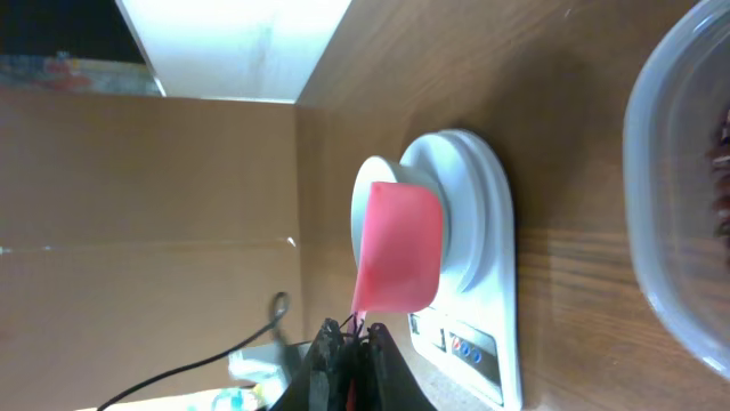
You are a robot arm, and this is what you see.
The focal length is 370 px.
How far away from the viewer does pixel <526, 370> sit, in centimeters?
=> approximately 27.0 cm
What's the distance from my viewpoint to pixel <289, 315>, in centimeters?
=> approximately 107.0 cm
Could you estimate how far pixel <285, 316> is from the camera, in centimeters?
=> approximately 106.6 cm
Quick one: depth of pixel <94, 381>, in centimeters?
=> approximately 90.8 cm
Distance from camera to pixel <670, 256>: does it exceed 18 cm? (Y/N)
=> N
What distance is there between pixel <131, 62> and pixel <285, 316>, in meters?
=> approximately 0.817 m
